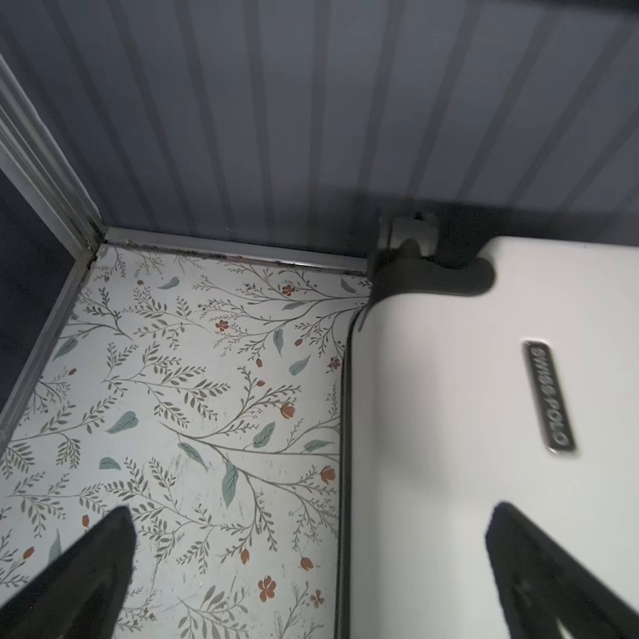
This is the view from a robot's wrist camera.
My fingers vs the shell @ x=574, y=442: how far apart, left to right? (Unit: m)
Approximately 0.129 m right.
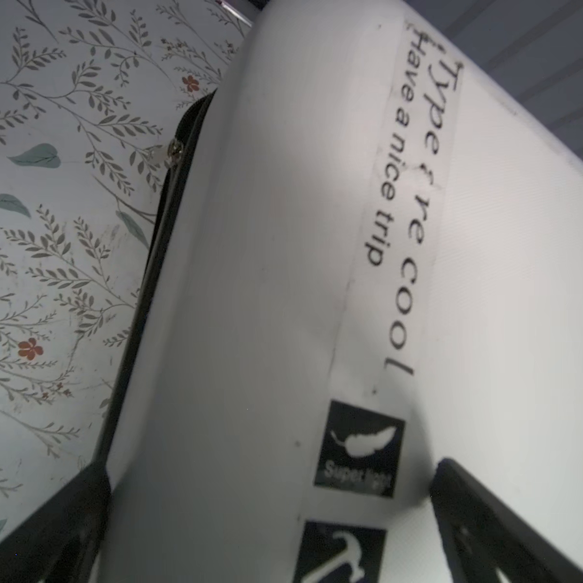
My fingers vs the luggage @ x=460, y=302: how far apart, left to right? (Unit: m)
Approximately 0.062 m right.
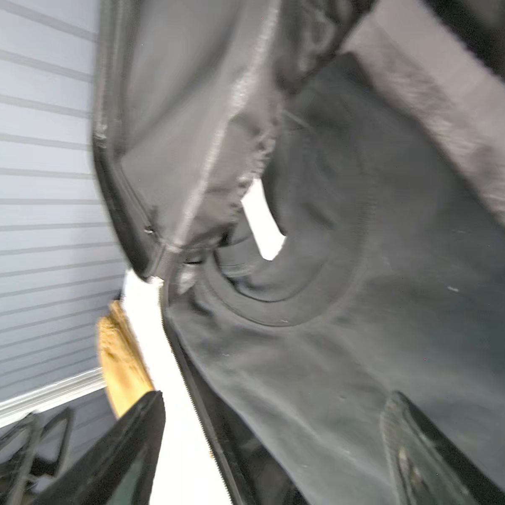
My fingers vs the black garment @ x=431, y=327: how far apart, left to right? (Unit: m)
Approximately 0.078 m right.
